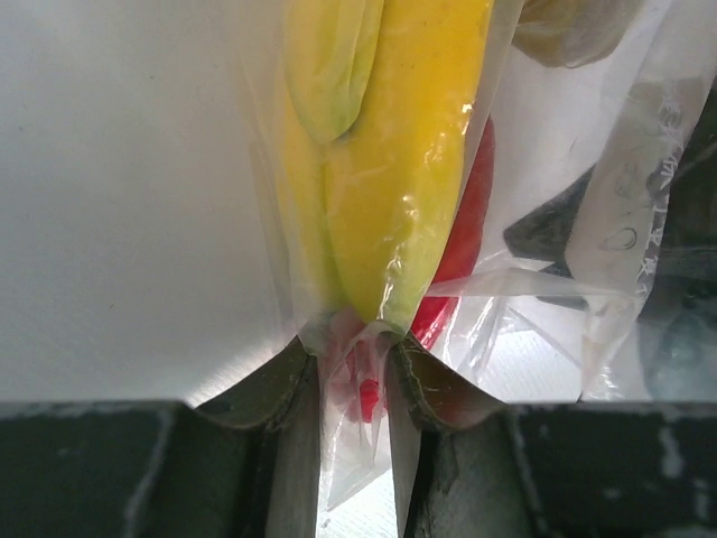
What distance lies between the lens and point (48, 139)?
10.6 centimetres

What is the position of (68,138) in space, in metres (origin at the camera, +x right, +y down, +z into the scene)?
(-0.074, -0.033, 0.108)

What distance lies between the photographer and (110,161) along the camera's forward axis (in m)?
0.114

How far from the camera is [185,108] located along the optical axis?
0.405ft

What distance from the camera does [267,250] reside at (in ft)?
0.475

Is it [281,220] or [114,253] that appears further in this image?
[281,220]

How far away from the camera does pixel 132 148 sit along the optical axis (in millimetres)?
117

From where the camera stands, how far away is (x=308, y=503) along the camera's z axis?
0.084 m

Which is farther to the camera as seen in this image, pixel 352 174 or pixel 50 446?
pixel 352 174

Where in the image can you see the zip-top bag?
(627, 214)

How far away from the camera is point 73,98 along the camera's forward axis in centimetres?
10.8

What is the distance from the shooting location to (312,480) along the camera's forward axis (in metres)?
0.090

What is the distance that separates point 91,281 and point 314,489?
0.260ft

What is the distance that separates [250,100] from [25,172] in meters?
0.063

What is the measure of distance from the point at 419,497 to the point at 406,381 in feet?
0.087

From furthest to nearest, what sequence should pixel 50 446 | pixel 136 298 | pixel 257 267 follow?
1. pixel 257 267
2. pixel 136 298
3. pixel 50 446

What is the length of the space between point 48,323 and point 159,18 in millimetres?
86

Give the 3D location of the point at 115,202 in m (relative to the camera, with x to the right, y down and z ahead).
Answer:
(-0.066, -0.018, 0.117)
